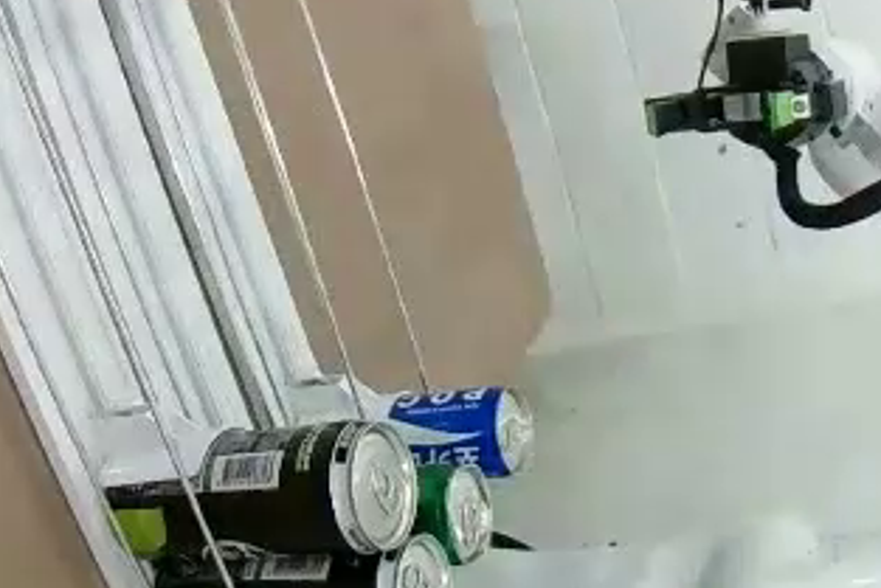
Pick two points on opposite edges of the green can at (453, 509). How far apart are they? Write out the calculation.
Real size ≈ 4.7 cm
Edge pixels: (453, 465), (453, 564)
Size in pixels = 564 − 465 = 99 px
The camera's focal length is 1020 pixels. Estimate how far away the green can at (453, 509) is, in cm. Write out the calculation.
Depth = focal length × real size ÷ size in pixels = 1020 × 4.7 ÷ 99 = 48.4 cm
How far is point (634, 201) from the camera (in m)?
2.023
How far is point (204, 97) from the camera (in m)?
0.565
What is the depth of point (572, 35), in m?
1.937
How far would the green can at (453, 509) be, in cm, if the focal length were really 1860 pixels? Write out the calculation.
Depth = focal length × real size ÷ size in pixels = 1860 × 4.7 ÷ 99 = 88.3 cm
